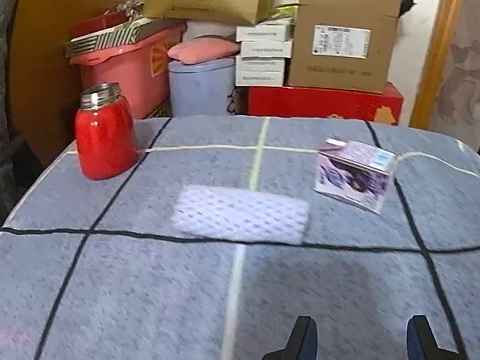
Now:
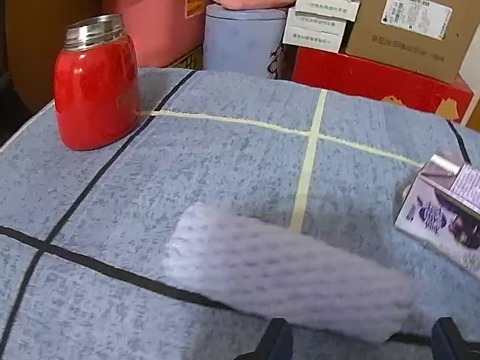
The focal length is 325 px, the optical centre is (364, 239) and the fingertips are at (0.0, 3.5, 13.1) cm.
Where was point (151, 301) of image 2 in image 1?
[166, 245]
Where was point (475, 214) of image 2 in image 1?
[355, 166]
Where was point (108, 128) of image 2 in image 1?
[118, 162]
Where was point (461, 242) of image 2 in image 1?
[357, 189]
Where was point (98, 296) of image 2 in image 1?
[132, 249]
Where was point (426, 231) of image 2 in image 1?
[335, 189]
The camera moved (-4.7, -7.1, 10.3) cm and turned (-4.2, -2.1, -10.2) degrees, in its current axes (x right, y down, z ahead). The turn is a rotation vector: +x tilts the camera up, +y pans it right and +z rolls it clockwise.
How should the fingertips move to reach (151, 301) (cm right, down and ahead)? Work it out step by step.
In image 1: (166, 245)
Lens distortion: too large to triangulate
Depth by eye ≈ 13.4 cm
Right of the camera ≈ -10.6 cm
Down from the camera ≈ 3.0 cm
From the fingertips = (right, down, depth) - fingertips = (-10.6, 3.0, 13.4) - (0.0, 3.5, 13.1) = (-10.6, -0.5, 0.3) cm
If I closed now, would that point be between the fingertips? no
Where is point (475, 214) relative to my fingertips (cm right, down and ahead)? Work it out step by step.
In image 1: (355, 166)
Lens distortion: small
Corrected for the turn = (355, 166) rotated by (4.2, 2.1, 10.2) degrees = (382, 141)
Parallax in x = 382 - 475 = -93 px
Pixels from centre = 382 - 364 = 18 px
Depth = (focal length · move right - pixels from centre · move ahead) / parallax = (325 · (-4.7) - 18 · 10.3) / (-93) = (-1527.5 - 185.4) / (-93) = -1712.9 / (-93) = 18.4 cm
Right of the camera ≈ 6.6 cm
Down from the camera ≈ -1.5 cm
From the fingertips = (right, down, depth) - fingertips = (6.6, -1.5, 18.4) - (0.0, 3.5, 13.1) = (6.6, -5.0, 5.3) cm
If I closed now, would that point be between the fingertips? no
